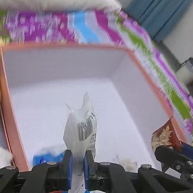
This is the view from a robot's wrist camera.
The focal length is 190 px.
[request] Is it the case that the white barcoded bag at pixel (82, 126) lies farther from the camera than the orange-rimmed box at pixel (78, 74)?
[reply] no
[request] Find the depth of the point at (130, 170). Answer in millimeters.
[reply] 352
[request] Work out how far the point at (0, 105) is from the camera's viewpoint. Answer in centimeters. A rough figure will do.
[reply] 30
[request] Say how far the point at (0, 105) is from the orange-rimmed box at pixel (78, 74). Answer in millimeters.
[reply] 210
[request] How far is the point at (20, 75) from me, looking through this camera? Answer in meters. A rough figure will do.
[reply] 0.36
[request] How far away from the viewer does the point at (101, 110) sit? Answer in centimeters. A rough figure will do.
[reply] 45
